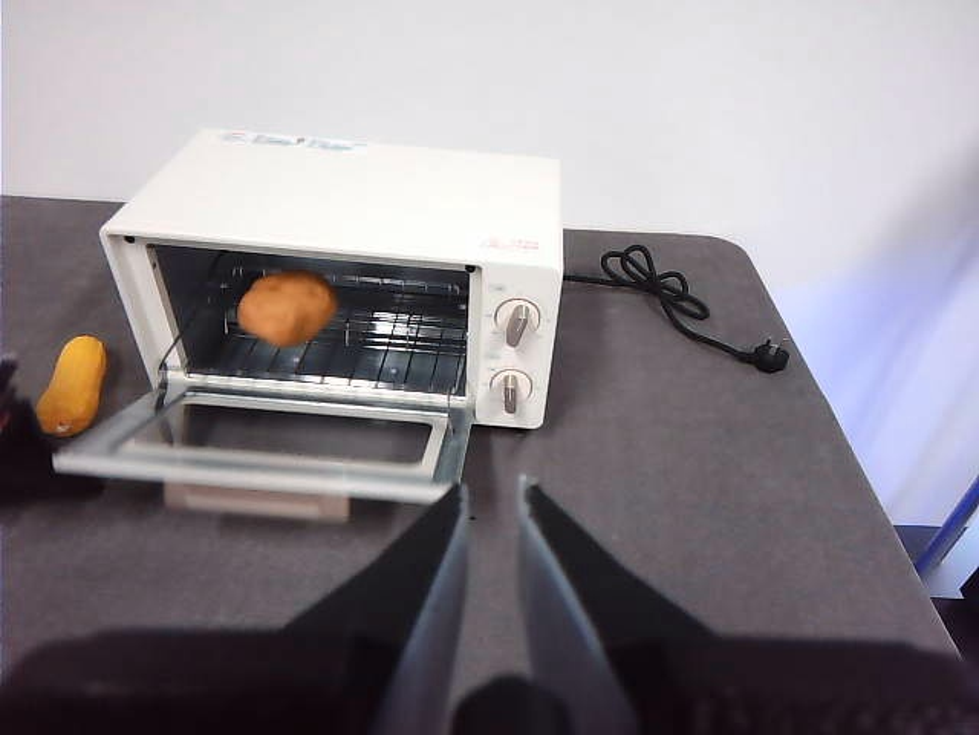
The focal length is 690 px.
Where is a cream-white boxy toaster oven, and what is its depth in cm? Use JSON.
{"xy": [436, 251], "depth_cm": 53.9}
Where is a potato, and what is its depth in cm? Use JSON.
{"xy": [291, 305], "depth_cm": 58.5}
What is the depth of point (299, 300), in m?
0.59
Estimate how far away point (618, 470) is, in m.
0.66
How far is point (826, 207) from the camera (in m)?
1.01
